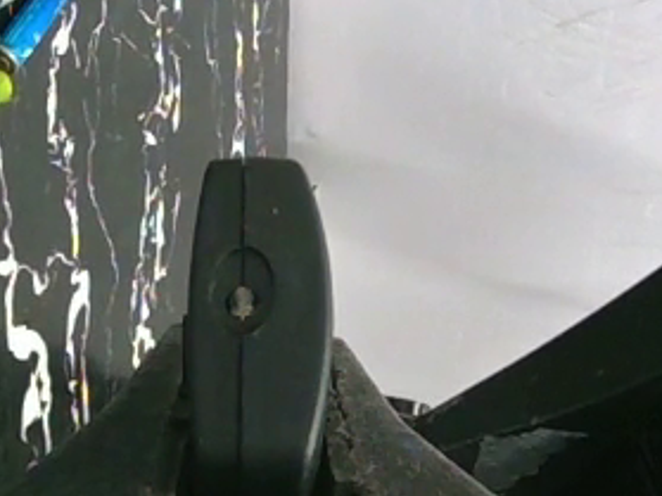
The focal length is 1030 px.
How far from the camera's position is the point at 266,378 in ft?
0.30

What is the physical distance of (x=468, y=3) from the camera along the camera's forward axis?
70.3 centimetres

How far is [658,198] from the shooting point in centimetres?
74.0

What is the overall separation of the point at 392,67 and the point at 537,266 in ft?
0.62

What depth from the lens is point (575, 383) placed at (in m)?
0.20

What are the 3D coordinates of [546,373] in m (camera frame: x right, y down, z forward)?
(0.043, 0.025, 0.207)

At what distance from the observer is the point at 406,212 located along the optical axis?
0.78 m

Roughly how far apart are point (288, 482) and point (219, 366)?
0.01 m

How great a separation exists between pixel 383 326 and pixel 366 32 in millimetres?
242

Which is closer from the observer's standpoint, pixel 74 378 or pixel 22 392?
pixel 22 392

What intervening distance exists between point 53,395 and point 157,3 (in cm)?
17.2

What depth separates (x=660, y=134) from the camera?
719 millimetres

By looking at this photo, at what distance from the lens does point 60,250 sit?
366 mm

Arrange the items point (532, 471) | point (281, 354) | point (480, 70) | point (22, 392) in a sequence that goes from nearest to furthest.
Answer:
1. point (281, 354)
2. point (532, 471)
3. point (22, 392)
4. point (480, 70)

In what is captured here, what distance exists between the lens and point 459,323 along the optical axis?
820 millimetres

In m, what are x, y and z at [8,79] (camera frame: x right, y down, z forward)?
(-0.094, -0.049, 0.292)

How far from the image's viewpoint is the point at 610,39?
69.7 centimetres

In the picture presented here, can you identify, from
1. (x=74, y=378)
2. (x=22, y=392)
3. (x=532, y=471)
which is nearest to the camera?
(x=532, y=471)

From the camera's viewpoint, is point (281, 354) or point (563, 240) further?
point (563, 240)

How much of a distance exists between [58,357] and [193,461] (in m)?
0.30

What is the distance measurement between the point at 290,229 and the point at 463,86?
65.0cm

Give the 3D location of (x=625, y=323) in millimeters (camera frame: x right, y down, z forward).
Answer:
(58, 15, 206)

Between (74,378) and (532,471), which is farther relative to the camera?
(74,378)
